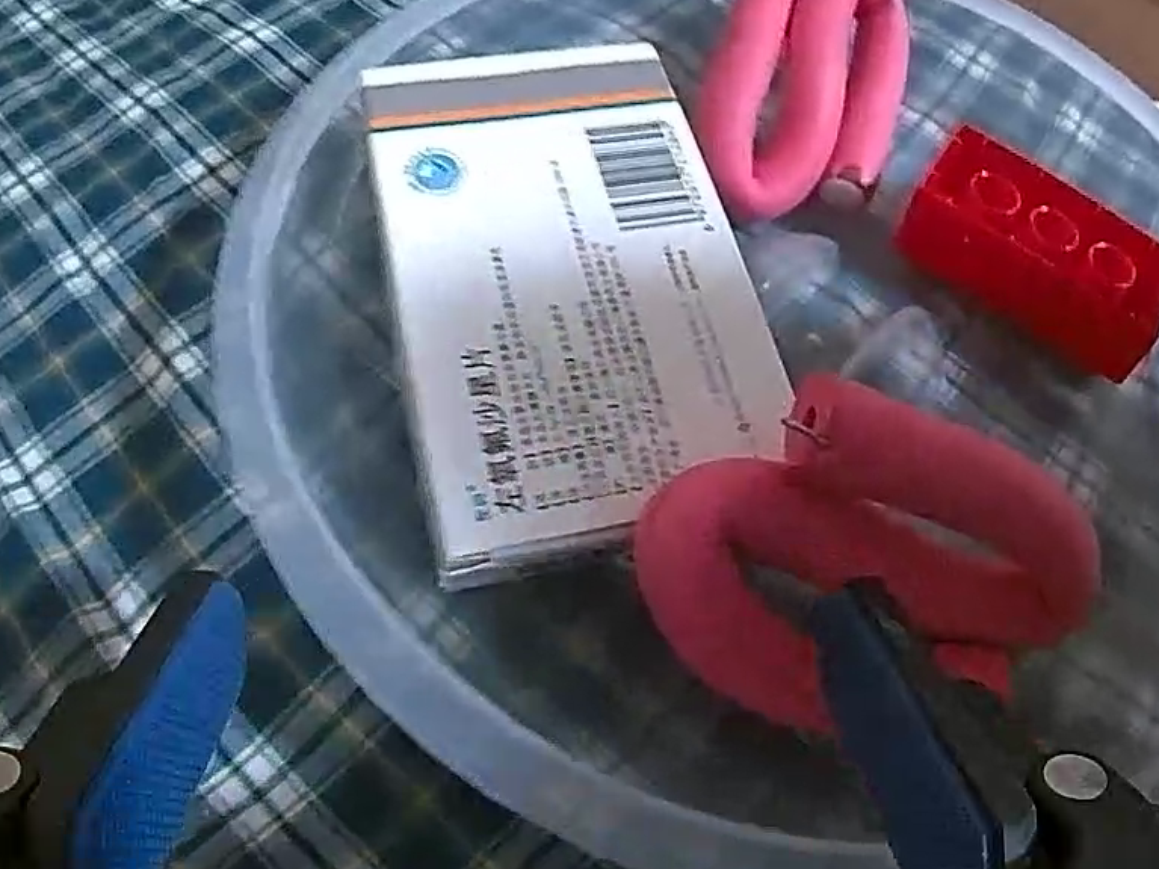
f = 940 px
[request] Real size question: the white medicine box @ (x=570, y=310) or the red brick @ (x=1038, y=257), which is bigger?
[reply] The white medicine box
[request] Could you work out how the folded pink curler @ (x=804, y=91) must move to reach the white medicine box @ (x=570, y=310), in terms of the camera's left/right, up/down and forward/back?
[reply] Left 5.5 centimeters; down 5.1 centimeters; back 4.2 centimeters
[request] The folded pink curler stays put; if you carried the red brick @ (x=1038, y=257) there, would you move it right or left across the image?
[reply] Left
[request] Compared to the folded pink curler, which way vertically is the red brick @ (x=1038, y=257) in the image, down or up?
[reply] Down
